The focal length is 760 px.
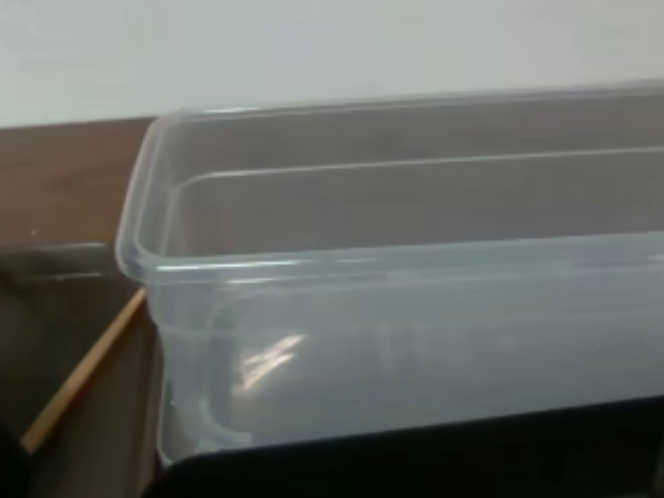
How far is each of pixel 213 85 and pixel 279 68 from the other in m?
0.054

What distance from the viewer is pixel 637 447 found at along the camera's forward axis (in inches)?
11.25

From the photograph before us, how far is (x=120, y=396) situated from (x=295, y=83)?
336 millimetres

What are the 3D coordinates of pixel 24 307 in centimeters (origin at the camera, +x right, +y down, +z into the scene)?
(-16.2, 3.1, 38.9)

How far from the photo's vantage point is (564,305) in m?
0.274

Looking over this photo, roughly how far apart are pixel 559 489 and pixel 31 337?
24.9 centimetres

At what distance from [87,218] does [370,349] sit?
0.847 ft

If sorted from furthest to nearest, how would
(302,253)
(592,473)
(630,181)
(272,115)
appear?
1. (630,181)
2. (272,115)
3. (592,473)
4. (302,253)

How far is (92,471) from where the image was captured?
0.301 m

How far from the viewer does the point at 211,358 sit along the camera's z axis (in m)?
0.277

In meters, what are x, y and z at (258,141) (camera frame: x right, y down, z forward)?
(-0.035, -0.051, 0.353)

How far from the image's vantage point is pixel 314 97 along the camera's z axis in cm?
60.8

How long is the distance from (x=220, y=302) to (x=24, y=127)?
0.410 m

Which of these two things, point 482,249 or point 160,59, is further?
point 160,59

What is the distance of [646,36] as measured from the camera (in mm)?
612

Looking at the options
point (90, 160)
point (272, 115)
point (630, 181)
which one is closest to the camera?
point (272, 115)

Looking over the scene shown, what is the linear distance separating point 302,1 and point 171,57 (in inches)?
4.32

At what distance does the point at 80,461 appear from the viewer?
0.304 m

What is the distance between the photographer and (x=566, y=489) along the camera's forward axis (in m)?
0.287

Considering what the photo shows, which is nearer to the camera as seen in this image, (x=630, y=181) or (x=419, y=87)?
(x=630, y=181)

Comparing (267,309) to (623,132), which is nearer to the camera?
(267,309)

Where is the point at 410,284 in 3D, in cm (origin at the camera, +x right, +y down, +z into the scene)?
(2.5, 1.1, 25.8)

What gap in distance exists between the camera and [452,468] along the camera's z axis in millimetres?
275
